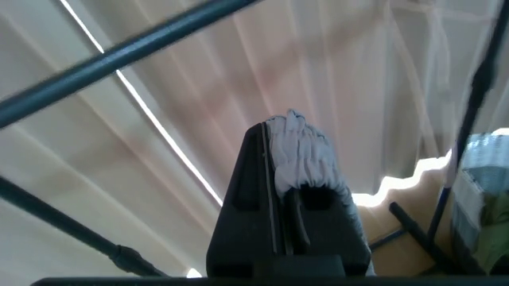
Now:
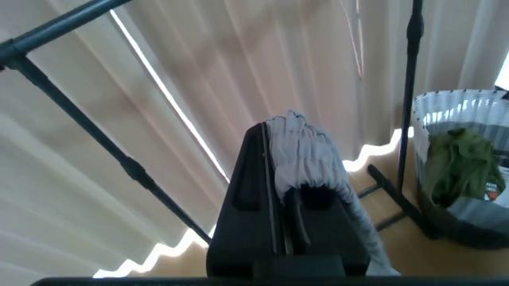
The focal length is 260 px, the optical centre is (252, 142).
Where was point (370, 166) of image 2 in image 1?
[393, 203]
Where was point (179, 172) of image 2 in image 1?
[181, 216]
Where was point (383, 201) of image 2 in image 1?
[411, 249]
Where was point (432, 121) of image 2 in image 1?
[473, 165]
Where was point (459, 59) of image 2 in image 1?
[497, 88]
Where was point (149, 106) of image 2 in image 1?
[148, 152]
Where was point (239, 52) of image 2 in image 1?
[255, 90]
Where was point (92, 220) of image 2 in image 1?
[82, 270]
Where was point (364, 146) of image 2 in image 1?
[385, 178]
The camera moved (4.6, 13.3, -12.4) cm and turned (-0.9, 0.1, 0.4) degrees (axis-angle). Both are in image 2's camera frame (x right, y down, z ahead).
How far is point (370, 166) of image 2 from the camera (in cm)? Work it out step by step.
Same point in image 1: (393, 203)
Lens distortion: small
Corrected for the turn = (393, 203) rotated by (0.9, -0.1, -0.4) degrees = (392, 198)
Parallax in y = 198 - 166 = 32 px
Pixels from centre = 198 - 142 = 56 px
Depth = (focal length * move down - pixels from centre * move ahead) / parallax = (260 * 13.3 - 56 * (-12.4)) / 32 = (3458 - (-694.4)) / 32 = 4152.4 / 32 = 129.8 cm
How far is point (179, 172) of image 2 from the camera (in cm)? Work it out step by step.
Same point in image 1: (181, 216)
Lens distortion: small
Corrected for the turn = (181, 216) rotated by (0.9, -0.1, -0.4) degrees = (181, 212)
Parallax in y = 212 - 172 = 40 px
Pixels from centre = 212 - 142 = 70 px
Depth = (focal length * move down - pixels from centre * move ahead) / parallax = (260 * 13.3 - 70 * (-12.4)) / 40 = (3458 - (-868)) / 40 = 4326 / 40 = 108.2 cm
